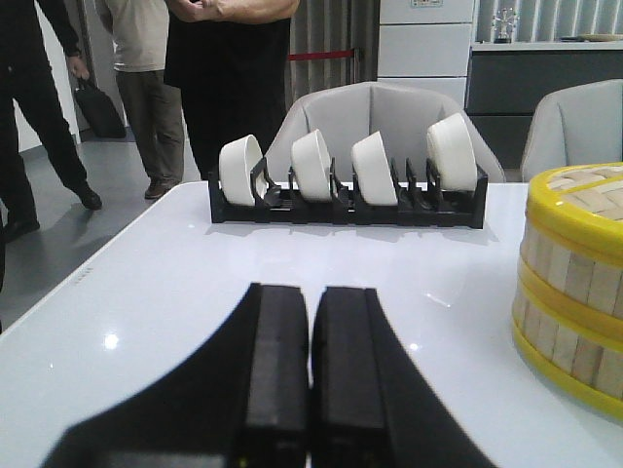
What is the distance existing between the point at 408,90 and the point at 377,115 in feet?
0.277

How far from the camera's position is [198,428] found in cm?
6.6

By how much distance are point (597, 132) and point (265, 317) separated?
1114 mm

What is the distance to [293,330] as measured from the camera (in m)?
0.097

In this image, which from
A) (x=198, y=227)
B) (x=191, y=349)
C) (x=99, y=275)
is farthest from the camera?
(x=198, y=227)

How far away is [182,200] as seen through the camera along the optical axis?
83.2 cm

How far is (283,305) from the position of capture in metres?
0.106

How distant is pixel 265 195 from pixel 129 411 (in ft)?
2.301

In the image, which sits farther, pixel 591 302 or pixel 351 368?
pixel 591 302

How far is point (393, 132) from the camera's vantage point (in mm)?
1030

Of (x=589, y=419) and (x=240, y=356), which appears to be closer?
(x=240, y=356)

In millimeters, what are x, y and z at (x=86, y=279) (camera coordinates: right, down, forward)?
(-266, 79, 565)

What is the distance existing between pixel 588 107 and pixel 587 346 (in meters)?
0.831

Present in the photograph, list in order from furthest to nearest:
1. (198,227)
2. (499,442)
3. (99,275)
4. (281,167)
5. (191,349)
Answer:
(281,167), (198,227), (99,275), (191,349), (499,442)

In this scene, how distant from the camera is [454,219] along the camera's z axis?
2.268 ft

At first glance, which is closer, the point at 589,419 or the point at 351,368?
the point at 351,368

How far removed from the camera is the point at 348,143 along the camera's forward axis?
1043mm

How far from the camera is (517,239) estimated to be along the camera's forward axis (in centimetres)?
65.5

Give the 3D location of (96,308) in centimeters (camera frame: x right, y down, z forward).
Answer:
(-22.6, 10.1, 50.4)

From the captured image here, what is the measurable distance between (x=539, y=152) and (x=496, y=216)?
1.049 ft

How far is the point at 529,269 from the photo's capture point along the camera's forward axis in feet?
1.335

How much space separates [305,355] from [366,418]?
0.066 ft

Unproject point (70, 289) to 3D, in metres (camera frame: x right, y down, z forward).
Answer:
(-0.274, 0.087, 0.545)
